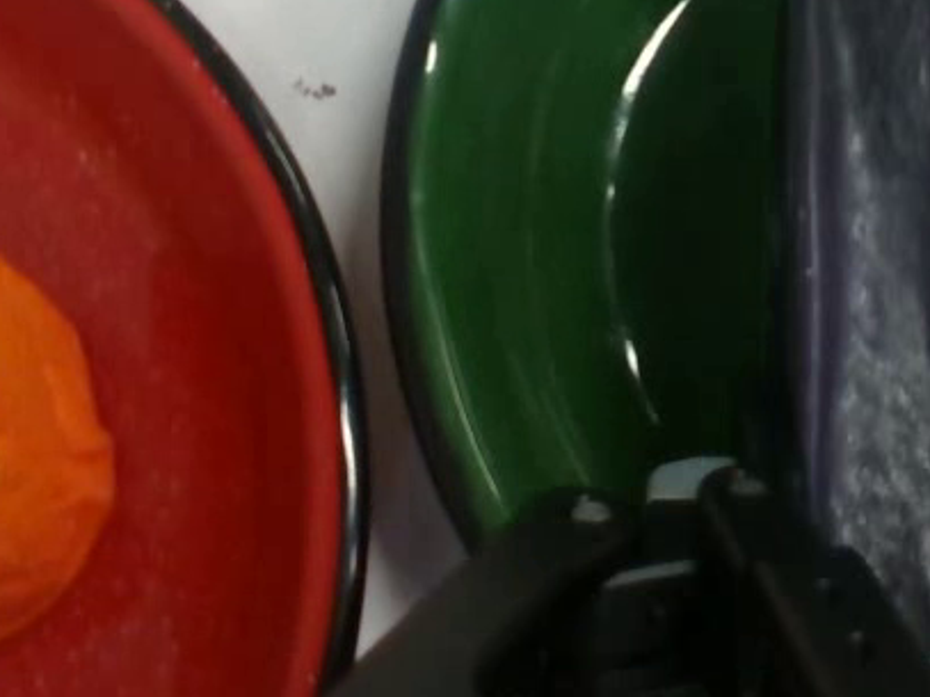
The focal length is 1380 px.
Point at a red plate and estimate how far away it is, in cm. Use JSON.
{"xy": [108, 154], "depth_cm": 23.6}
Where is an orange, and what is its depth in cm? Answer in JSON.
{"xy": [21, 446], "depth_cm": 19.9}
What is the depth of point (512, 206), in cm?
22.9
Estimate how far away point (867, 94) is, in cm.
17.1
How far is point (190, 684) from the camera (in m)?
0.211
